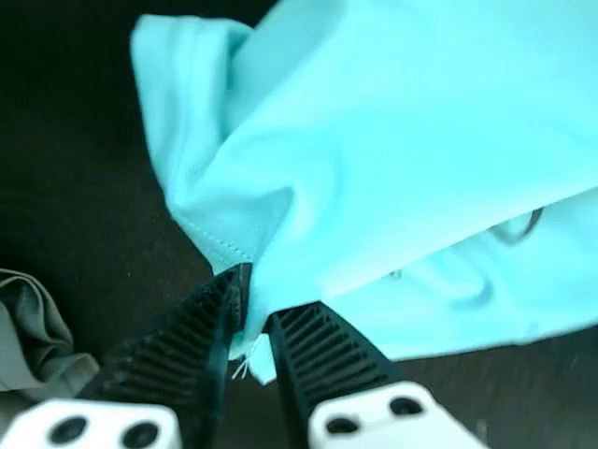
Of pixel (269, 430) and pixel (159, 398), the one nearer the lens is pixel (159, 398).
Looking at pixel (130, 52) and pixel (393, 377), what sits nearer the lens is pixel (393, 377).
The estimated depth of pixel (544, 355) from the camera is 0.223 meters.
In camera coordinates, pixel (567, 423) has a depth of 0.236 meters.
The real-world distance between pixel (159, 398) and pixel (567, 423) is approximately 0.248 meters.
distance from pixel (544, 355) to pixel (393, 377) is roughly 0.179 meters
